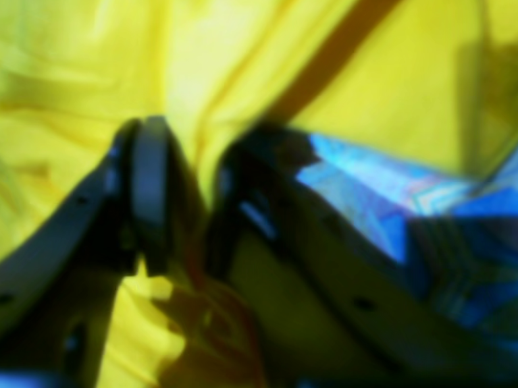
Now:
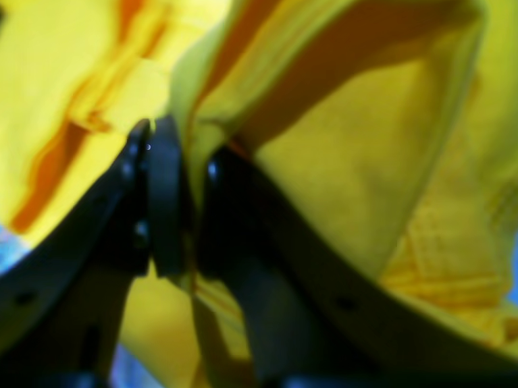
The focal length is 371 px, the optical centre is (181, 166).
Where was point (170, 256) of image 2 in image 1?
on the gripper
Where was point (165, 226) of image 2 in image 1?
on the gripper
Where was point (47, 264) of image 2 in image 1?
on the gripper
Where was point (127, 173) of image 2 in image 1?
on the gripper
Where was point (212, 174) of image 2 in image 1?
on the gripper
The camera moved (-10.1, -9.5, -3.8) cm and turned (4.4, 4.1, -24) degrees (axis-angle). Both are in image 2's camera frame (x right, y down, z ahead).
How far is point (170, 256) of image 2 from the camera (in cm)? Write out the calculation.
Same point in image 1: it moves with the camera, so can't triangulate
Estimated depth ≈ 9.4 cm
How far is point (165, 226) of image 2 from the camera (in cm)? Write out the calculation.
Same point in image 1: it moves with the camera, so can't triangulate
Estimated depth ≈ 9.1 cm
